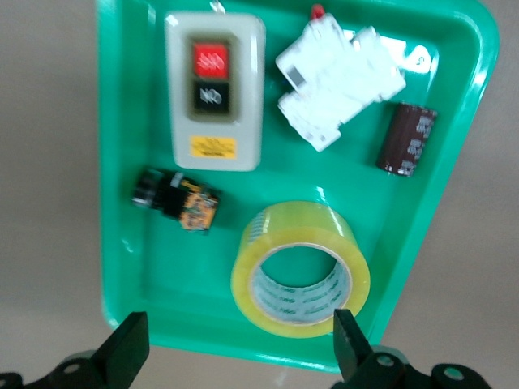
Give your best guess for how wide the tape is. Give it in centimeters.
10.9

